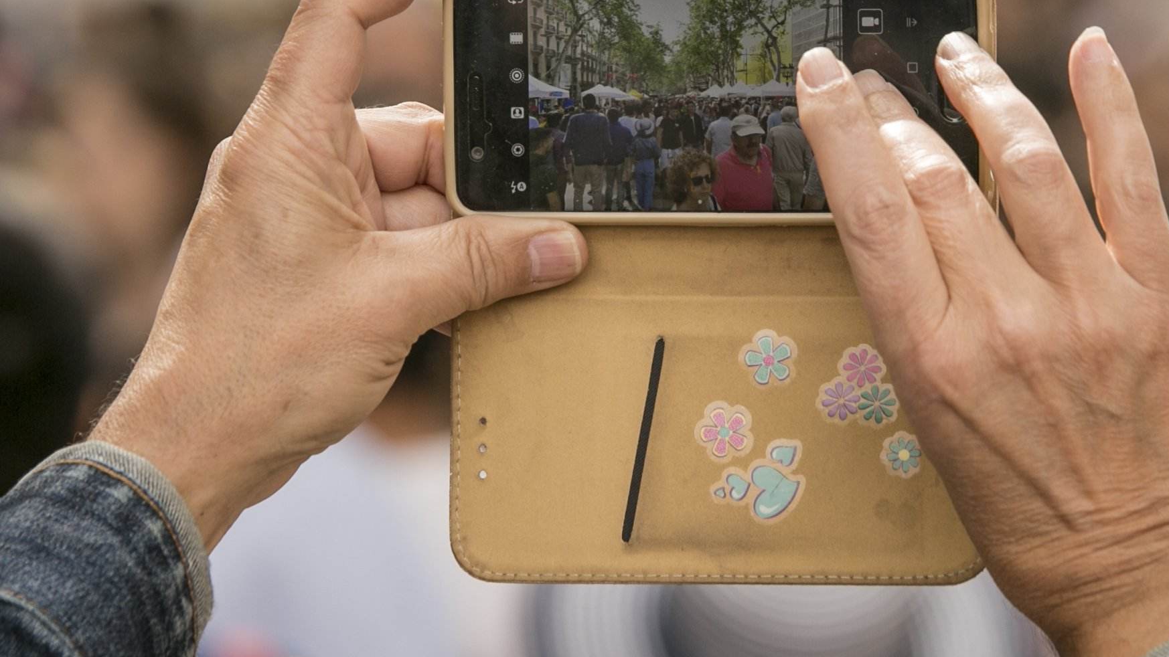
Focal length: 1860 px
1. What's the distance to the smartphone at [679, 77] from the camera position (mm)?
530 mm.
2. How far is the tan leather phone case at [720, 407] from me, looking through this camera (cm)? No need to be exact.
53 cm.
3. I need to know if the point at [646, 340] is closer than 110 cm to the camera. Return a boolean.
True
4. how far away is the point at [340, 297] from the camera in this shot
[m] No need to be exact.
0.51 m.
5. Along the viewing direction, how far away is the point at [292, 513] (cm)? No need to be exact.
70 cm.
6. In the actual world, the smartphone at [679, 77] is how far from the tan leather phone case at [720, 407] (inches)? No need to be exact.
4 in.
